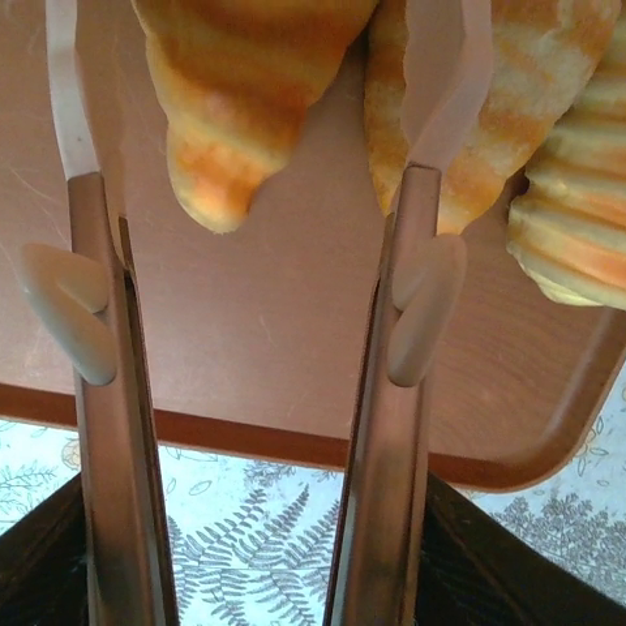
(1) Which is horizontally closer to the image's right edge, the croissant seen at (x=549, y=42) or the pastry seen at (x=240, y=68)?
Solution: The croissant
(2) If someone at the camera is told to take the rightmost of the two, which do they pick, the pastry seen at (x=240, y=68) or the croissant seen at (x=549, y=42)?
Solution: The croissant
